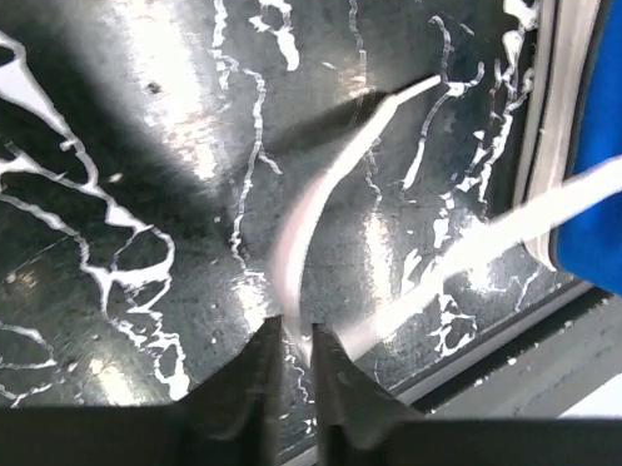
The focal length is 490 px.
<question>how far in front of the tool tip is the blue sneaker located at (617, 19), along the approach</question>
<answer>0.08 m</answer>
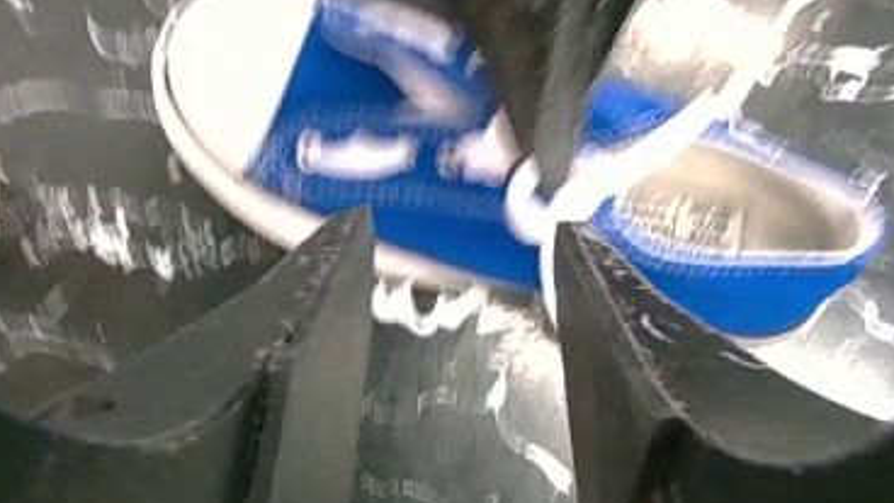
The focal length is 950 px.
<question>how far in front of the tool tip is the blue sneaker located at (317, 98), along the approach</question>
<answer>0.13 m</answer>
